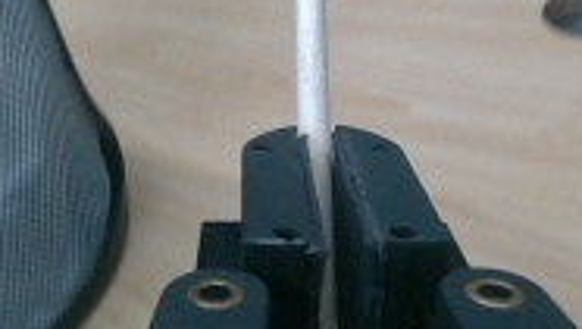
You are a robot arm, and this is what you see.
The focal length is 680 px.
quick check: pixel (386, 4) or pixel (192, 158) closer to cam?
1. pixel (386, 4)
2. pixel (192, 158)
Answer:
2.
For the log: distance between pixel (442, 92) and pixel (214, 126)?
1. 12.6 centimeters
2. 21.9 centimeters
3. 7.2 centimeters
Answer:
1.
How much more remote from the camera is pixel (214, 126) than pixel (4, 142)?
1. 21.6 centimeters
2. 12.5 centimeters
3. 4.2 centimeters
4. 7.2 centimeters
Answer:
2.
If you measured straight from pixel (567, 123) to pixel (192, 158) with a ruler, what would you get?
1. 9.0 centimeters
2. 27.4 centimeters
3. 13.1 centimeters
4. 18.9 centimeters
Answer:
4.
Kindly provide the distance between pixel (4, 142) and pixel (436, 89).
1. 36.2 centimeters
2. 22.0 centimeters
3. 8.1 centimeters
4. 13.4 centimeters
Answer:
2.
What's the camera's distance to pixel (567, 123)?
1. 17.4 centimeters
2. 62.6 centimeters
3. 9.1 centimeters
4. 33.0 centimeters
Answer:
4.
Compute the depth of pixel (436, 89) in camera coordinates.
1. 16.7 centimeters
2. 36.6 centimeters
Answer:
2.
